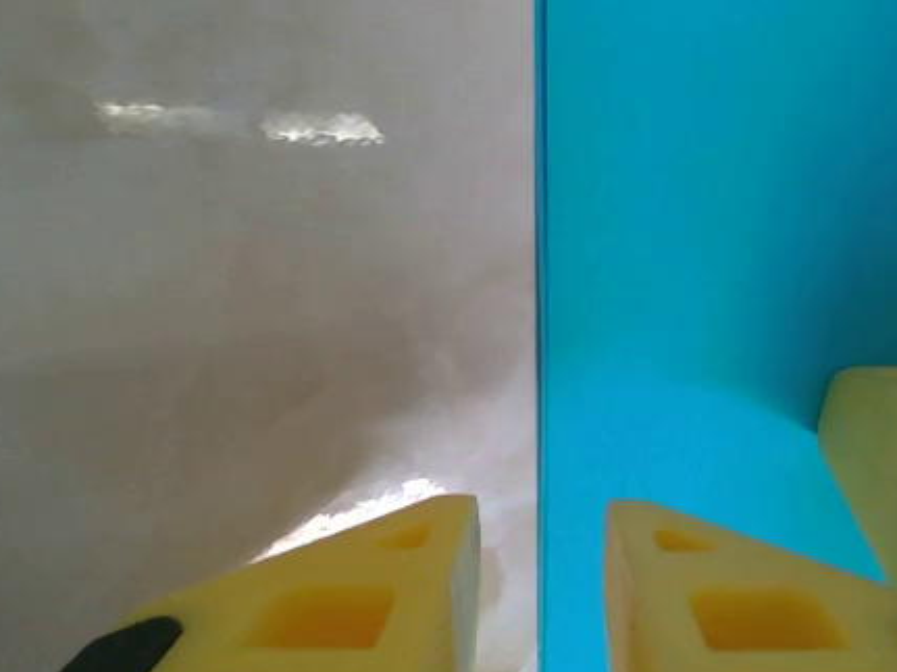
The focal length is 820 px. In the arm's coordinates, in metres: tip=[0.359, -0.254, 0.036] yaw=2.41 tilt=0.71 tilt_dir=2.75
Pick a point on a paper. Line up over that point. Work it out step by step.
Paper: pixel (760, 150)
Where the gripper would land: (450, 467)
Offset right in the picture ~ 0.054 m
Offset up in the picture ~ 0.038 m
Picture right, in the arm's axes = (cos(yaw), sin(yaw)) = (cos(2.41), sin(2.41)) = (-0.744, 0.668)
Picture up, in the arm's axes = (-sin(yaw), cos(yaw)) = (-0.668, -0.744)
Move = offset right * picture right + offset up * picture up = 0.054 * (-0.744, 0.668) + 0.038 * (-0.668, -0.744) = (-0.066, 0.008) m
New position = tip + move = (0.359, -0.254) + (-0.066, 0.008) = (0.293, -0.246) m
Length of the move = sqrt((-0.066)**2 + 0.008**2) = 0.066 m
Already lined up (within 0.02 m)? 0.066 >= 0.02, so no
